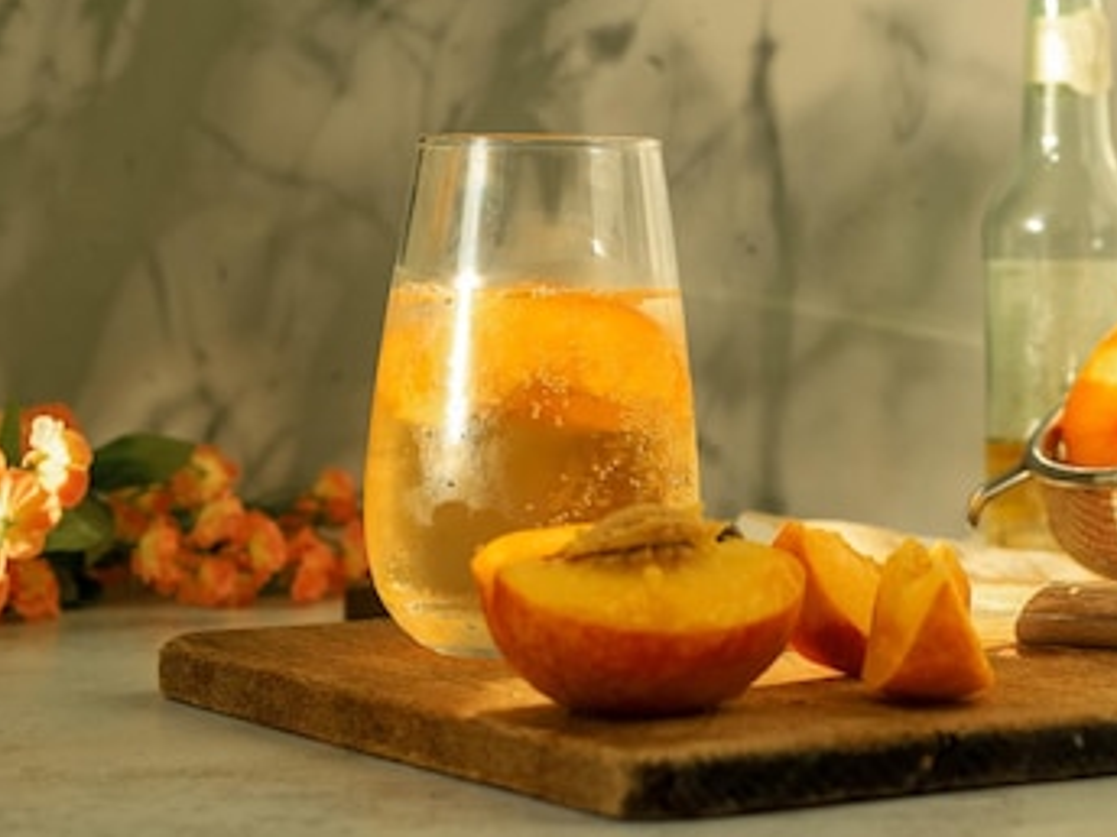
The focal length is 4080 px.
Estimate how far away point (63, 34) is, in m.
1.351
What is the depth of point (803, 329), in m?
1.478
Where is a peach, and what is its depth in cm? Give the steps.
Position in the image: (638, 611)
Opposite edges: (482, 608), (797, 614)
Span in the image = √((797 − 482)² + (614 − 608)²) = 315 px
True span ≈ 7.3 cm
Depth = focal length × true span ÷ span in the image = 4080 × 7.3 ÷ 315 = 94.6 cm
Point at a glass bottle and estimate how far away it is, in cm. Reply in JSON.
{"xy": [1053, 225], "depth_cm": 140.0}
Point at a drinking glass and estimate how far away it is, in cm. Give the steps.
Position in the image: (521, 361)
Opposite edges: (436, 647), (586, 141)
Span in the image = √((586 − 436)² + (647 − 141)²) = 528 px
True span ≈ 13.5 cm
Depth = focal length × true span ÷ span in the image = 4080 × 13.5 ÷ 528 = 104.3 cm
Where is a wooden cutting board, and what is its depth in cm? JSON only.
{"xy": [754, 728], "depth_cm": 93.7}
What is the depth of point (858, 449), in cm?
148.8
